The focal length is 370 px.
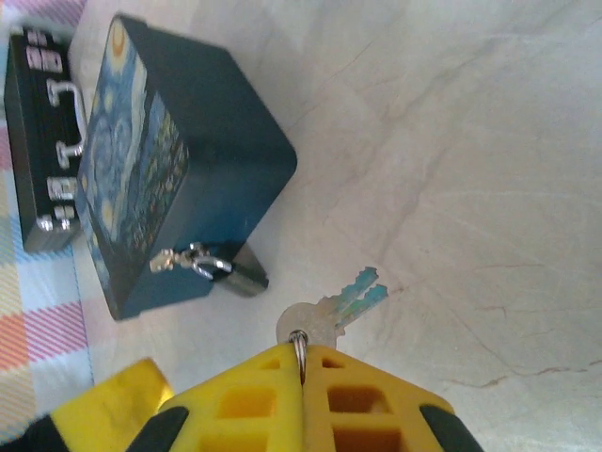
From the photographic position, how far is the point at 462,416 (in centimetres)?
16.4

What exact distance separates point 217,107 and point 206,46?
0.07m

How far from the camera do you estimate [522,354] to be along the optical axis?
0.14 meters

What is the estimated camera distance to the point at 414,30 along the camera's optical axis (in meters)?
0.17

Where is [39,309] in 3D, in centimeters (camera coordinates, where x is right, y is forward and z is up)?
(-46.3, 65.8, -14.7)

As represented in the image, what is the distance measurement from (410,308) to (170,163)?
137mm

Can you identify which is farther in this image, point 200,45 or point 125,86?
point 200,45

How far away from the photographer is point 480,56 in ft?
0.48

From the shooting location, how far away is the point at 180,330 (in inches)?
14.27

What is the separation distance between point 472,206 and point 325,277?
0.09m

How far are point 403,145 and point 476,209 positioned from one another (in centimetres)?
4.5

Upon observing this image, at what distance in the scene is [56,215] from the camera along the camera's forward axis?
19.57 inches

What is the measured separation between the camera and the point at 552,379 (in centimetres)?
13.8

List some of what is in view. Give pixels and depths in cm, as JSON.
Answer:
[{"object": "key", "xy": [331, 311], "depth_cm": 10.4}, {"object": "blue tin", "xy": [189, 169], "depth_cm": 17.4}]

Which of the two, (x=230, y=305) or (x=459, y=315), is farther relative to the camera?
(x=230, y=305)

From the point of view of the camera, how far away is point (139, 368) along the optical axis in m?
0.15

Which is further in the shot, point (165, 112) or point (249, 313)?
point (249, 313)

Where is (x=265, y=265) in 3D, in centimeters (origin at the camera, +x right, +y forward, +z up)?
(-2.1, 25.5, -2.6)
